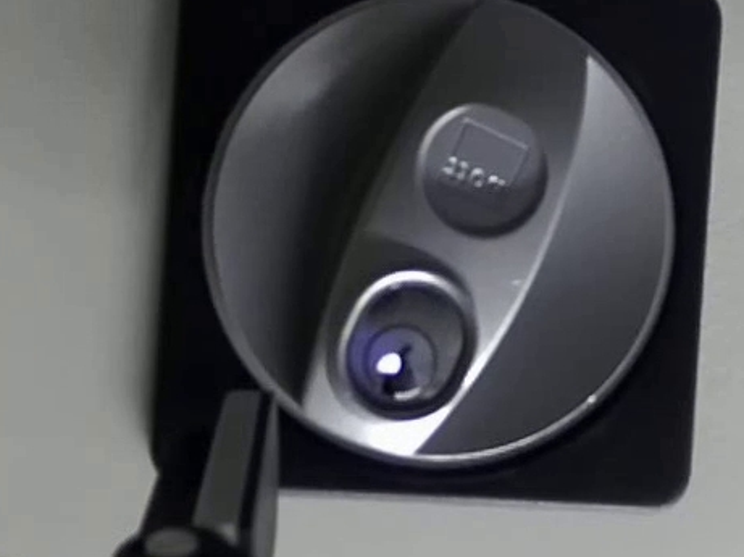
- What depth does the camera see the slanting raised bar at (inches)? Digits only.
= 6.6
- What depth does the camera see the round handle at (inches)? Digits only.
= 6.4
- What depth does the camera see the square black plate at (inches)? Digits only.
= 7.1
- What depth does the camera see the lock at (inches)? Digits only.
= 6.4
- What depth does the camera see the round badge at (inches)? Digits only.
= 6.5
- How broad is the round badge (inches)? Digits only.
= 0.7
